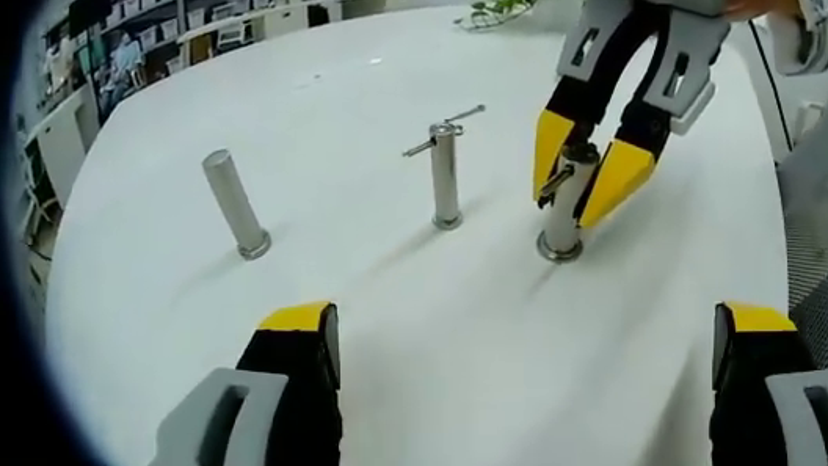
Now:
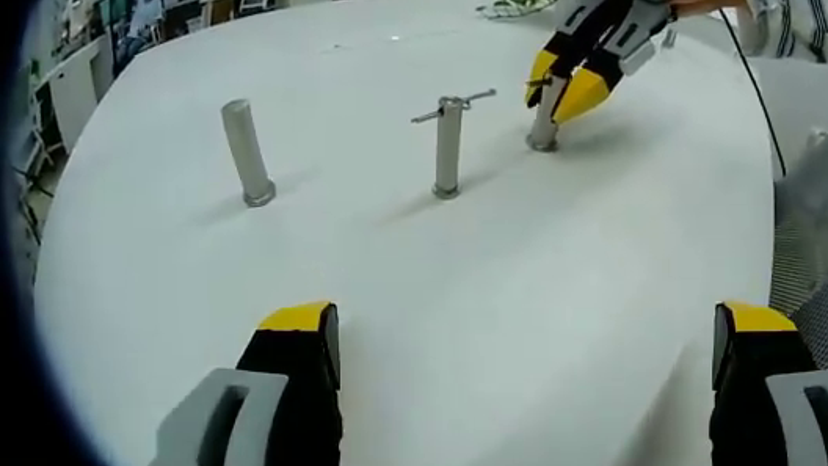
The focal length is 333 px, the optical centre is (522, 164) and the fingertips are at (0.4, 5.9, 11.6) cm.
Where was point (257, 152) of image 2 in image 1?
[245, 203]
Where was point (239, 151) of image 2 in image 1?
[226, 203]
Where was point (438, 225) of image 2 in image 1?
[440, 259]
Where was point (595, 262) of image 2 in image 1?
[605, 279]
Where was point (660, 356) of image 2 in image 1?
[670, 364]
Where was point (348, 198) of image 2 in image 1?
[346, 240]
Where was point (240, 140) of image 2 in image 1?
[226, 192]
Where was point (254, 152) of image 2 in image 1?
[243, 203]
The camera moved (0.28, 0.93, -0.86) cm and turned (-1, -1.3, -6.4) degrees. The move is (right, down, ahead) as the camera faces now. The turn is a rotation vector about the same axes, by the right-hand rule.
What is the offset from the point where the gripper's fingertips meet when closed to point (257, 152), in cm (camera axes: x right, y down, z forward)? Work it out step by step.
Match in image 1: (245, 203)
Lens distortion: too large to triangulate
Estimated depth ≈ 15.4 cm
Right of the camera ≈ -16.0 cm
Down from the camera ≈ -0.7 cm
Offset = (right, down, depth) - fingertips = (-16.0, -0.7, 15.4) - (0.4, 5.9, 11.6) = (-16.4, -6.6, 3.8) cm
Is that point where the fingertips would close? no
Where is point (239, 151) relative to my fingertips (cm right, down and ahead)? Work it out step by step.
Match in image 1: (226, 203)
Lens distortion: too large to triangulate
Estimated depth ≈ 14.0 cm
Right of the camera ≈ -16.3 cm
Down from the camera ≈ -0.8 cm
Offset = (right, down, depth) - fingertips = (-16.3, -0.8, 14.0) - (0.4, 5.9, 11.6) = (-16.7, -6.7, 2.4) cm
Is that point where the fingertips would close? no
